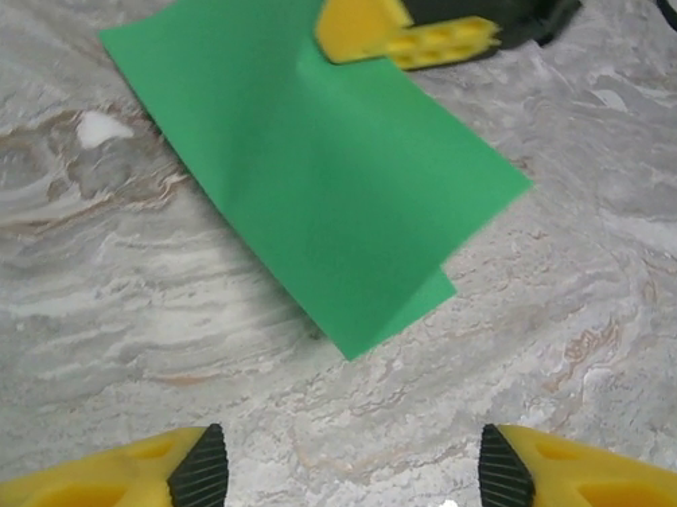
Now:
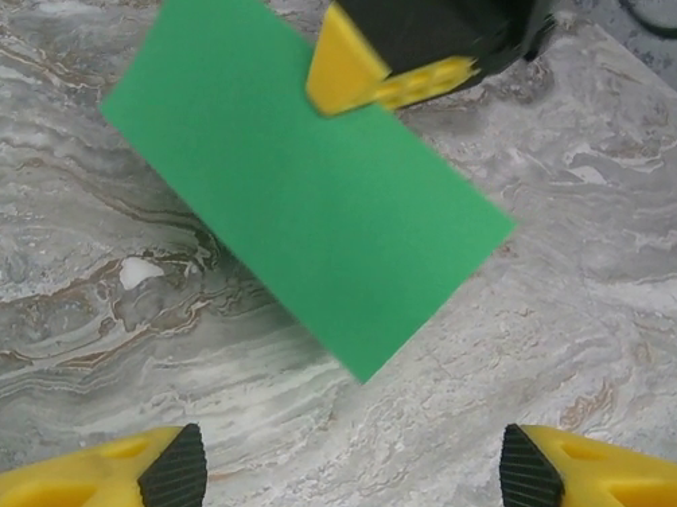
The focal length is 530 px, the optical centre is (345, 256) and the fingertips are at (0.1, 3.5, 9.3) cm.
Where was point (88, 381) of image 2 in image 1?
[30, 252]
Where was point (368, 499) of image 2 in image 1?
[359, 419]
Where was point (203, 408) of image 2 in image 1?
[174, 299]
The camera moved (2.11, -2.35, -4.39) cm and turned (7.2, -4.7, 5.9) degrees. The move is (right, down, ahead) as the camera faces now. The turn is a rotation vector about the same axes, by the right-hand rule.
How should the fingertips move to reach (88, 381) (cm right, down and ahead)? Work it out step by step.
Match in image 1: (30, 252)
Lens distortion: small
Corrected for the turn = (30, 252) rotated by (-7.2, 4.7, -5.9) degrees = (88, 347)
Disparity in y = 347 - 381 = -34 px
Pixels from centre = 347 - 256 = 91 px
Depth = (focal length * move down - pixels from centre * move ahead) / disparity = (530 * (-2.35) - 91 * (-4.39)) / (-34) = (-1245.5 - (-399.49)) / (-34) = -846.01 / (-34) = 24.9 cm
Right of the camera ≈ -12.3 cm
Down from the camera ≈ 6.0 cm
Offset = (right, down, depth) - fingertips = (-12.3, 6.0, 24.9) - (0.1, 3.5, 9.3) = (-12.4, 2.5, 15.6) cm
If I closed now, would that point be between the fingertips? no
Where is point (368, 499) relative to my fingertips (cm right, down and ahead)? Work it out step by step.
Match in image 1: (359, 419)
Lens distortion: small
Corrected for the turn = (359, 419) rotated by (-7.2, 4.7, -5.9) degrees = (426, 492)
Disparity in x = 426 - 368 = 58 px
Pixels from centre = 426 - 345 = 81 px
Depth = (focal length * move right - pixels from centre * move ahead) / disparity = (530 * 2.11 - 81 * (-4.39)) / 58 = (1118.3 - (-355.59)) / 58 = 1473.89 / 58 = 25.4 cm
Right of the camera = (x - centre x) * depth / focal length = (368 - 345) * 25.4 / 530 = 1.1 cm
Down from the camera = (y - centre y) * depth / focal length = (499 - 256) * 25.4 / 530 = 11.6 cm
Offset = (right, down, depth) - fingertips = (1.1, 11.6, 25.4) - (0.1, 3.5, 9.3) = (1.0, 8.1, 16.1) cm
If I closed now, would that point be between the fingertips? no
